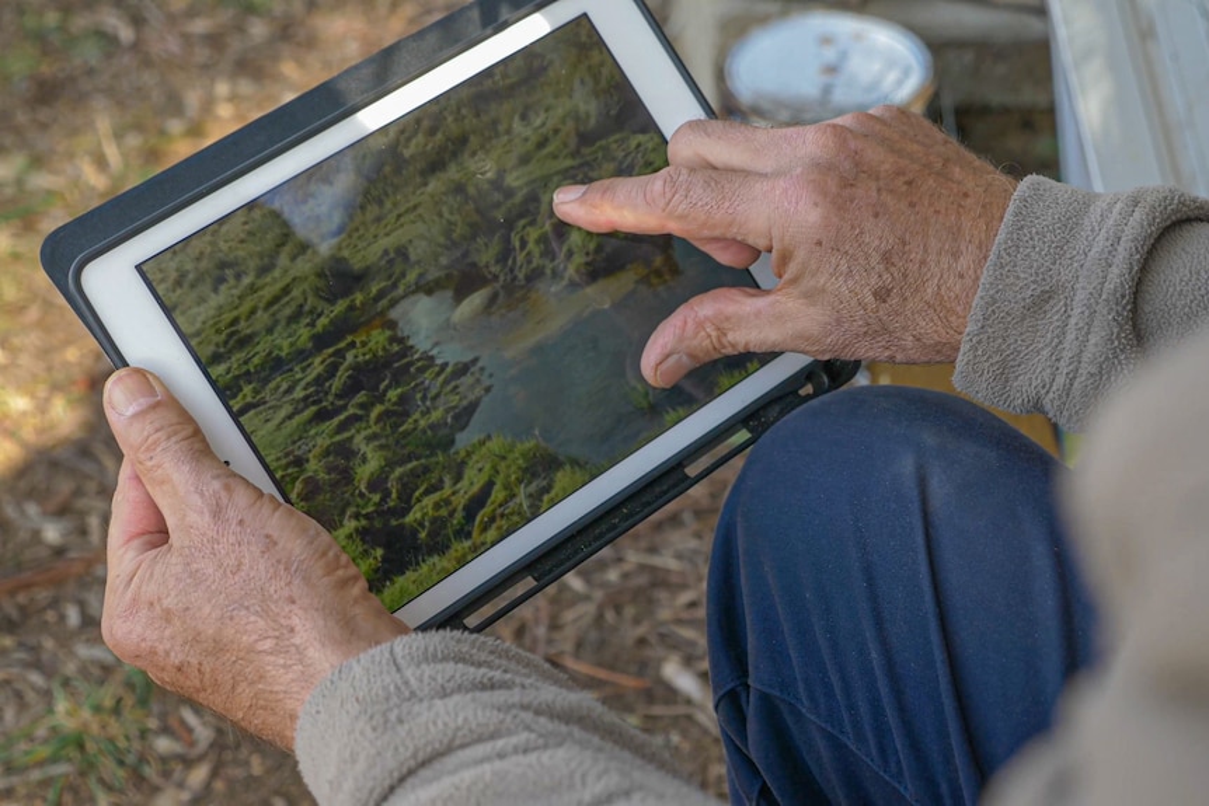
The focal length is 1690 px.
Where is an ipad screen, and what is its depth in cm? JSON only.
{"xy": [446, 316], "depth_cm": 60.6}
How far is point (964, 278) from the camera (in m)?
0.575
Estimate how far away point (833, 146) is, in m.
0.602
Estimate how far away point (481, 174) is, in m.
0.612
